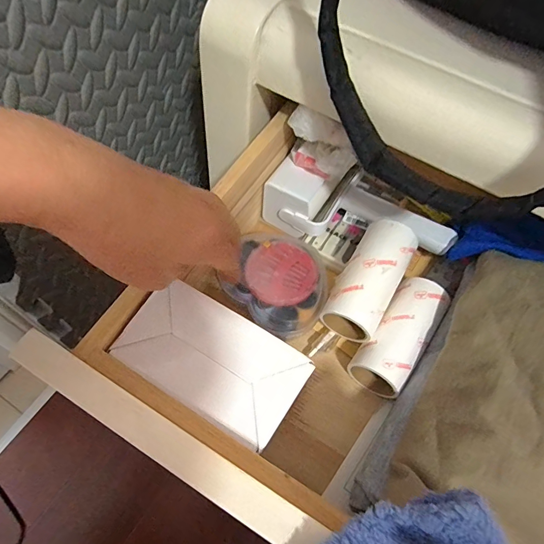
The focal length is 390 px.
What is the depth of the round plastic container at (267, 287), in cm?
35.4
